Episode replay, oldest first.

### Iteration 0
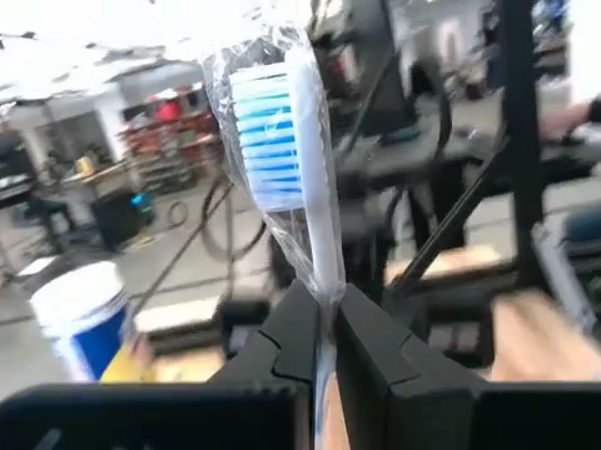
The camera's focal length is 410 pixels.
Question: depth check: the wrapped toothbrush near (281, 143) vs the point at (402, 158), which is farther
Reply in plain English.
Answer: the point at (402, 158)

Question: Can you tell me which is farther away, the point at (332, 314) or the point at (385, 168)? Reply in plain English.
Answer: I think the point at (385, 168).

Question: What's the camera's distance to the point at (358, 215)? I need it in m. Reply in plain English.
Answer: Its depth is about 0.380 meters.


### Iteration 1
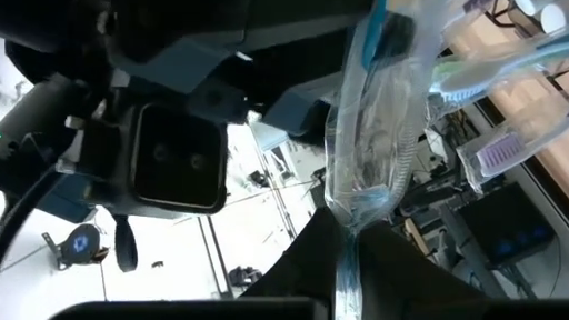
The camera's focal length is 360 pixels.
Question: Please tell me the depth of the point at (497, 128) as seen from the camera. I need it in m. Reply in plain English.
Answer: Its depth is about 0.204 meters.

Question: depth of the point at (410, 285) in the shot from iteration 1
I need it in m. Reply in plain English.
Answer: I'd say 0.061 meters.

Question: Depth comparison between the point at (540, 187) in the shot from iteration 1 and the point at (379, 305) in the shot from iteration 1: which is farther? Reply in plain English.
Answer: The point at (540, 187) in the shot from iteration 1 lies farther out.

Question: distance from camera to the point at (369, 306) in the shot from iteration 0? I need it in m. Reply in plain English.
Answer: About 0.089 meters.

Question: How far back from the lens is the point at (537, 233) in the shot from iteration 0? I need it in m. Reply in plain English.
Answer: It's roughly 0.573 meters from the lens.

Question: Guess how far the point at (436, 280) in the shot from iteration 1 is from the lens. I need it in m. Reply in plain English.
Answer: 0.062 meters, roughly.

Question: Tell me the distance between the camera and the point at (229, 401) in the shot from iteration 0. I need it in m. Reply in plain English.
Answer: The camera is 0.035 meters from the point at (229, 401) in the shot from iteration 0.

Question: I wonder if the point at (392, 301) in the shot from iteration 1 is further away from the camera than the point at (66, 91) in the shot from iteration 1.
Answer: no

